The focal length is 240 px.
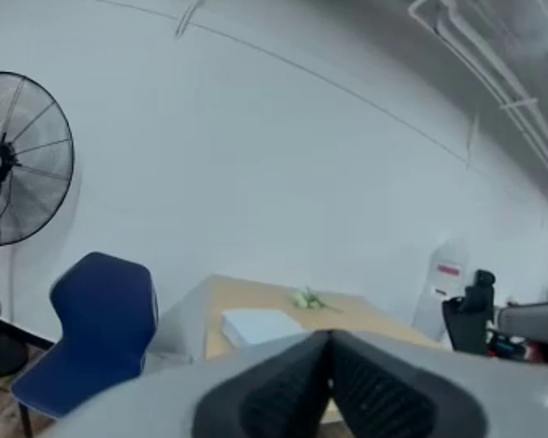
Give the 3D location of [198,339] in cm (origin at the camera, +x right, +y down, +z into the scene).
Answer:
(-43.6, 67.1, 128.5)

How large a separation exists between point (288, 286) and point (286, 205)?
482mm

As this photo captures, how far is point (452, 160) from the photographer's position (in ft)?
5.633

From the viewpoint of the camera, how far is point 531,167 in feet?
7.207

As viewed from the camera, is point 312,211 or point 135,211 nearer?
point 135,211

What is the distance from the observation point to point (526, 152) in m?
2.139

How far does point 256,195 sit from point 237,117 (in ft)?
1.473

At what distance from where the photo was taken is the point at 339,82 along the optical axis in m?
1.421

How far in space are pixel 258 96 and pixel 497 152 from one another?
261.8 cm

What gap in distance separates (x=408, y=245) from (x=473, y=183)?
1.065 m

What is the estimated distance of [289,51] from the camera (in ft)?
4.369

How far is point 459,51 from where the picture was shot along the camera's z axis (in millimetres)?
1201

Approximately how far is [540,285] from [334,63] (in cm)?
475.9

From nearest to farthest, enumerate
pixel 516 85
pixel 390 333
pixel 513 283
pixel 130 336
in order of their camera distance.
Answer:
1. pixel 130 336
2. pixel 390 333
3. pixel 516 85
4. pixel 513 283

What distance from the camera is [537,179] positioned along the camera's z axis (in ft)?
7.460

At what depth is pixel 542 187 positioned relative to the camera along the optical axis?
2337 millimetres

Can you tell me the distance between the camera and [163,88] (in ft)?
3.893

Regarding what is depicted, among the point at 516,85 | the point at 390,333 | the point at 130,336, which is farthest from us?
the point at 516,85

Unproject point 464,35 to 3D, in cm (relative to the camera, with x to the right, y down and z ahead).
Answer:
(129.6, -133.5, 112.4)

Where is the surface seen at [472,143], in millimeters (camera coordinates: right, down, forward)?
(1872, -741, 1772)

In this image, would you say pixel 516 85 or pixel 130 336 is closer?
pixel 130 336

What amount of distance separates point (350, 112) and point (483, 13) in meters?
1.393
